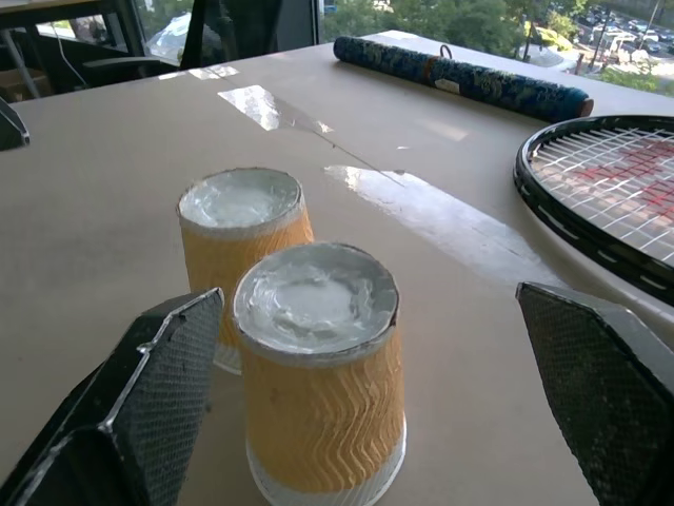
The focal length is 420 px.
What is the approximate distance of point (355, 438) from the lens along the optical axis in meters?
0.14

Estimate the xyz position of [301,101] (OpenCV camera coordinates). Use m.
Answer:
(-0.038, -0.188, 0.509)

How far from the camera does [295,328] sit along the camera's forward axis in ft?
0.41

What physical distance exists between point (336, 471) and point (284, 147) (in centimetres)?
33.4

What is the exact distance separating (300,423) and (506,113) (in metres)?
0.43

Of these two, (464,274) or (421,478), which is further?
(464,274)

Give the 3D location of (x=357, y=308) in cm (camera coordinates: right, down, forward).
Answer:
(0.8, 1.7, 13.2)

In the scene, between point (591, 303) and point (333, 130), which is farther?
point (333, 130)

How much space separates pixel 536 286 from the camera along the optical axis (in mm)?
95

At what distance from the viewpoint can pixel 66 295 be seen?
0.27 m

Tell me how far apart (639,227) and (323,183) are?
9.04 inches

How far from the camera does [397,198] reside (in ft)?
1.08

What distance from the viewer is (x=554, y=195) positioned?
0.28m

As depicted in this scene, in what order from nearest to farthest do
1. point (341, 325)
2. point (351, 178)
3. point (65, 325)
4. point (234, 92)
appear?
point (341, 325), point (65, 325), point (351, 178), point (234, 92)

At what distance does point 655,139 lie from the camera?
355mm

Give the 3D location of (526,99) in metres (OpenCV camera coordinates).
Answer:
(0.201, -0.161, 0.426)

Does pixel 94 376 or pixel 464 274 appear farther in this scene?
pixel 464 274

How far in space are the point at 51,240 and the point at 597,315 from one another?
35.8cm

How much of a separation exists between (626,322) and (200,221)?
0.494 feet

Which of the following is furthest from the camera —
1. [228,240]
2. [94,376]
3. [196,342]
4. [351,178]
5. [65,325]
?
[351,178]

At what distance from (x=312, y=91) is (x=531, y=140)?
0.970 feet

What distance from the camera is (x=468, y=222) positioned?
0.30 metres

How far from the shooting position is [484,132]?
1.351ft
